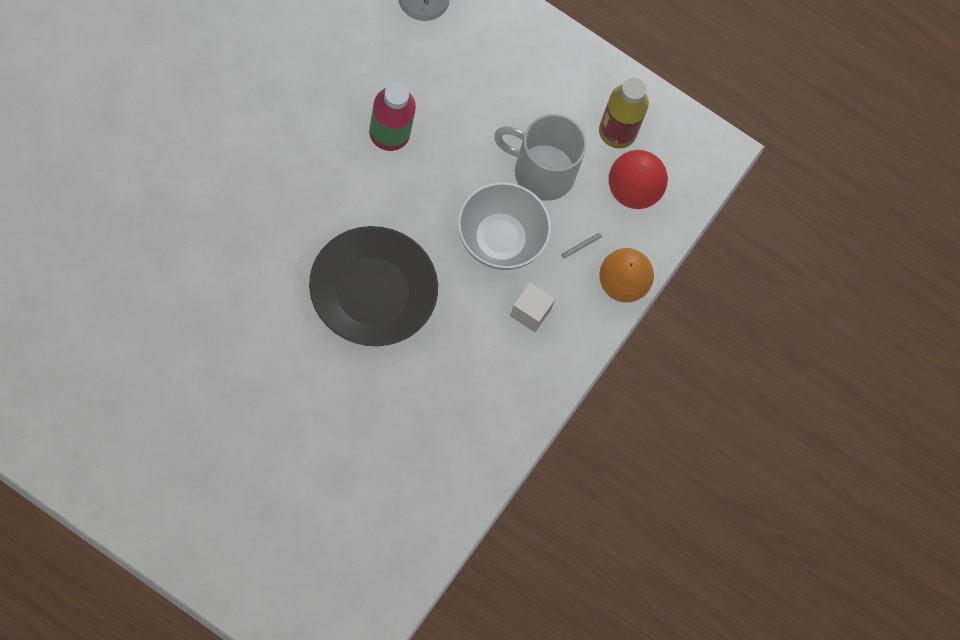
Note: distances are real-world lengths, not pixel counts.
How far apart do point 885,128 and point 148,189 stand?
1.669 meters

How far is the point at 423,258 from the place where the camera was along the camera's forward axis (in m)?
3.113

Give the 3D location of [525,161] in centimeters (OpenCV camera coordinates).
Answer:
(5.7, -19.8, 312.1)

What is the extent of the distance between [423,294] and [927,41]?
5.390ft

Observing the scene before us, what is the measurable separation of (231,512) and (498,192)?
531 millimetres

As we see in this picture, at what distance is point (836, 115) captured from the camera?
14.272 feet

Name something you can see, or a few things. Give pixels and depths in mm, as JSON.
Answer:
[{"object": "mug", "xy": [546, 154], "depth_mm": 3202}, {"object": "bottle", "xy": [392, 117], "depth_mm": 3105}]

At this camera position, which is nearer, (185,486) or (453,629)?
(185,486)

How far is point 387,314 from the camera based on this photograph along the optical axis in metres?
3.099

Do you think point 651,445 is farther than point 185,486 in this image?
Yes

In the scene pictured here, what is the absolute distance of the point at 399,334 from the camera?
3076mm

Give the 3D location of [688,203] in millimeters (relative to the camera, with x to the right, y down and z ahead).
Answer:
(267, -149, 3204)

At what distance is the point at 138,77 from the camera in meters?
3.180

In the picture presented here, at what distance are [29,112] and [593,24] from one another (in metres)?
1.457

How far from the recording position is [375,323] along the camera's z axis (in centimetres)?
309.3

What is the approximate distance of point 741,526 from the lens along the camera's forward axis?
13.321ft

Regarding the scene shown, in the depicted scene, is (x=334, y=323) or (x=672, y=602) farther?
(x=672, y=602)

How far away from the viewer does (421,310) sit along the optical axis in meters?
3.093
